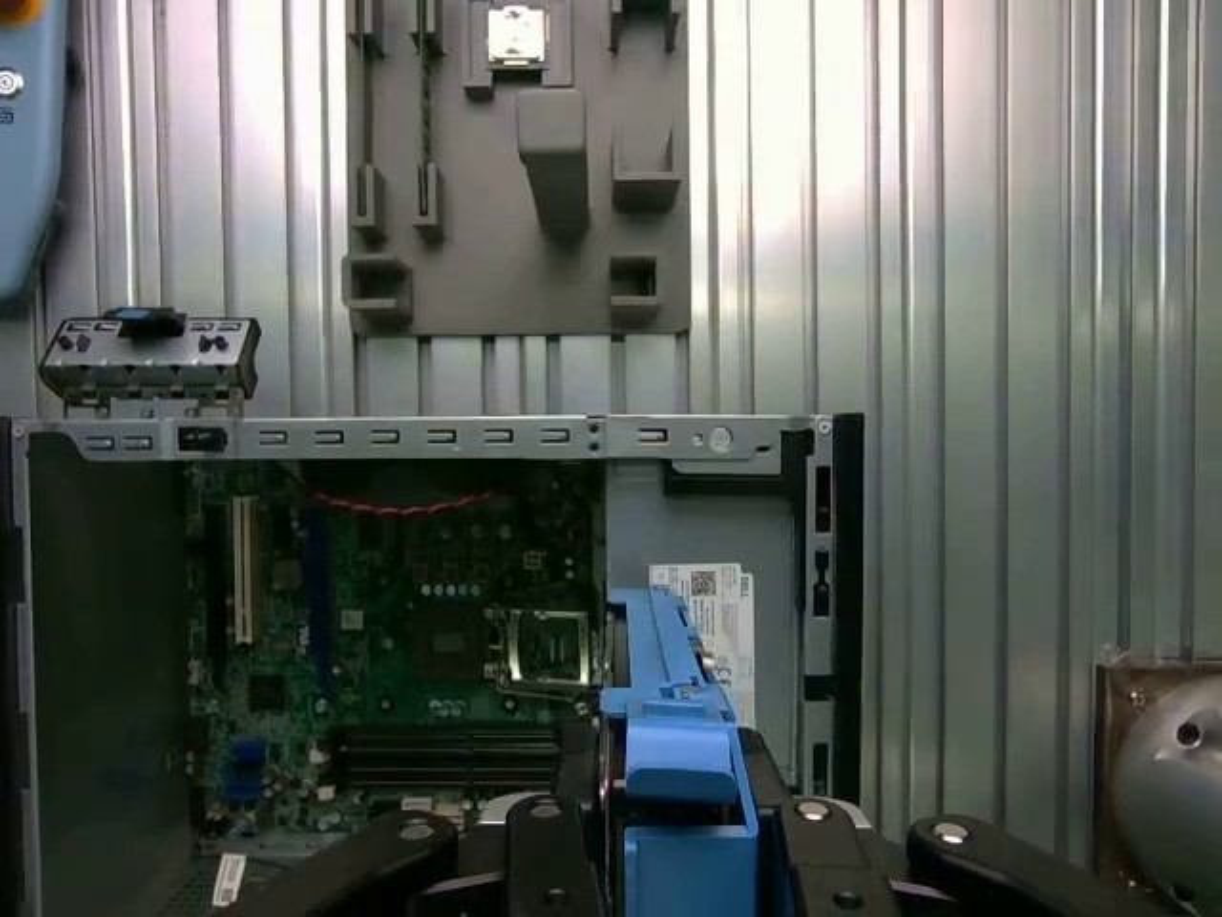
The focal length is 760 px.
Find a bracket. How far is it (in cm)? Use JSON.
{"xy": [149, 360], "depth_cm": 32.9}
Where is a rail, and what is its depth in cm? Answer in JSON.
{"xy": [667, 707], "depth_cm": 14.3}
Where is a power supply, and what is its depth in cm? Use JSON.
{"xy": [718, 610], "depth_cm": 31.0}
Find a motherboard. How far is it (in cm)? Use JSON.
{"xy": [422, 610], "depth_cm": 45.0}
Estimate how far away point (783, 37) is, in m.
0.459
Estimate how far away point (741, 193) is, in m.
0.461
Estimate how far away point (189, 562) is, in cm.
45.0
